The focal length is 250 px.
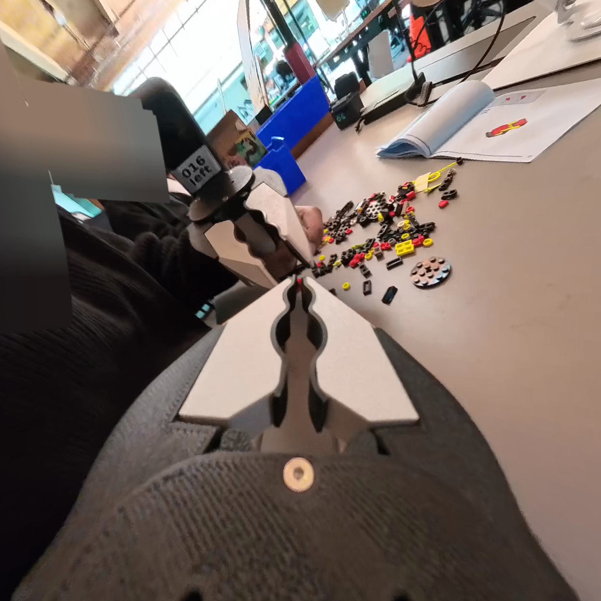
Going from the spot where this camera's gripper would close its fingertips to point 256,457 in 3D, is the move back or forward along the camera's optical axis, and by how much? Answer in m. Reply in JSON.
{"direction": "back", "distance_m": 0.100}

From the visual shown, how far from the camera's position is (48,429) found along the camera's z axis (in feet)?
0.61

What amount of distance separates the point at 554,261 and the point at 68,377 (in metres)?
0.37

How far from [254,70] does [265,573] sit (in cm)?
153.5

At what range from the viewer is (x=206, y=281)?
0.39 metres

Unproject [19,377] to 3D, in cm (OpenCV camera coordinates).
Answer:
(-20.4, 5.6, 18.3)

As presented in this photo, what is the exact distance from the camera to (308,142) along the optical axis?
33.31 inches

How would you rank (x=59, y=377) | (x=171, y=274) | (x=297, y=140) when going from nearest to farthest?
(x=59, y=377), (x=171, y=274), (x=297, y=140)

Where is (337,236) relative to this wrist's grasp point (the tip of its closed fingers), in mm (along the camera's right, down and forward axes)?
(51, -73, 194)

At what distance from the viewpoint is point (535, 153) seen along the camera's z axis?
22.3 centimetres

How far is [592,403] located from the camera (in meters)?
0.12

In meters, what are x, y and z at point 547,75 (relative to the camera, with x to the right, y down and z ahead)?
(0.275, -0.250, 0.280)

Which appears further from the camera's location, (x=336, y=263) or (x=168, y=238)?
(x=168, y=238)

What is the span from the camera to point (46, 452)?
180 millimetres

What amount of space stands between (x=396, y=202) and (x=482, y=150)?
0.10 m

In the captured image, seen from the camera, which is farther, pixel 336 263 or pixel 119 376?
pixel 336 263

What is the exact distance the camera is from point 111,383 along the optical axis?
0.783 ft

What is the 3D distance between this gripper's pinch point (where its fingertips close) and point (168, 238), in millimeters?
322

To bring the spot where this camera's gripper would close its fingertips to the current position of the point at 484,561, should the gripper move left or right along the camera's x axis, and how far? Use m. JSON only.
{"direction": "right", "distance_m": 0.029}

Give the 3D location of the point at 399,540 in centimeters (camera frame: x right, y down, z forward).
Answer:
(1.7, 4.0, 4.2)

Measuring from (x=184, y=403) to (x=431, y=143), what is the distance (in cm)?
39.8

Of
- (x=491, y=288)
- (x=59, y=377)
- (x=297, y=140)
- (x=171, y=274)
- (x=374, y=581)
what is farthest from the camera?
(x=297, y=140)

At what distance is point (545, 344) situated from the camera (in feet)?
0.46

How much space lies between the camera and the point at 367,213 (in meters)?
0.34

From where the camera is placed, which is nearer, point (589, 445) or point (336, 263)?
point (589, 445)

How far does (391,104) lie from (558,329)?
56.8 centimetres

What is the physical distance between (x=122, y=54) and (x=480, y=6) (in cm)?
539.0
